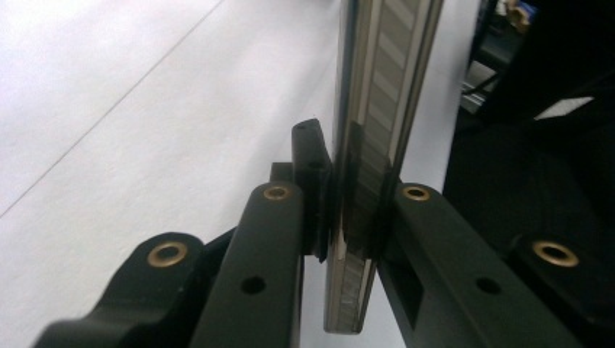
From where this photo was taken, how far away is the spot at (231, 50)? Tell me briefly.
That's 215 millimeters.

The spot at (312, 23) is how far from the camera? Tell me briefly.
Somewhere near 249 millimeters.

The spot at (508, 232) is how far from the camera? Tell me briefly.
It's 214 millimeters away.

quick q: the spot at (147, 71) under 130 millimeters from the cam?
No

